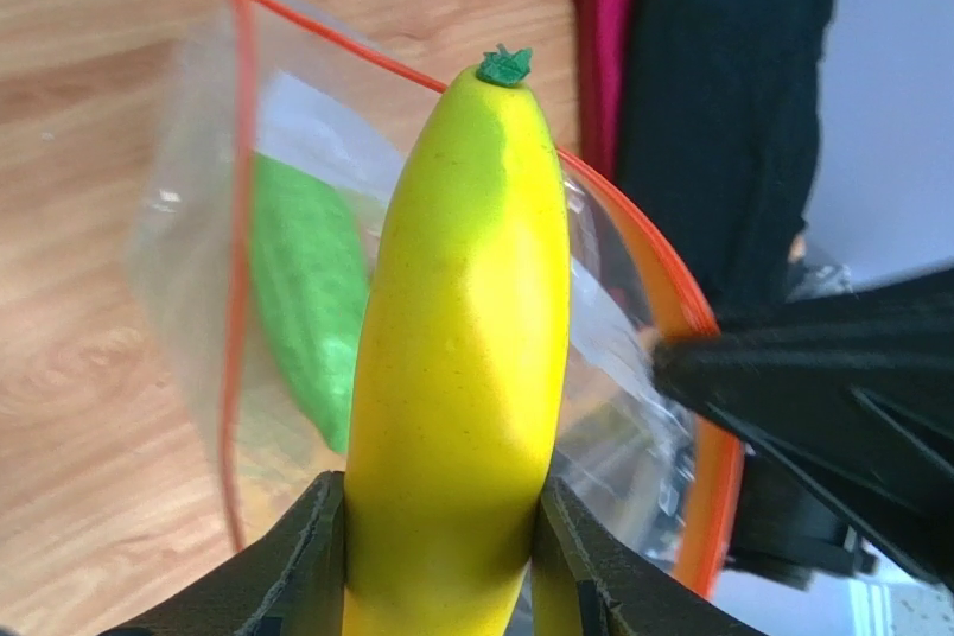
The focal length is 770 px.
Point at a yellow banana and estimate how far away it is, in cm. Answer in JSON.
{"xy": [462, 366], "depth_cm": 11.4}
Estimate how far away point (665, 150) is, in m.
0.47
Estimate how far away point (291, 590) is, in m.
0.09
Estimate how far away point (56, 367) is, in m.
0.30
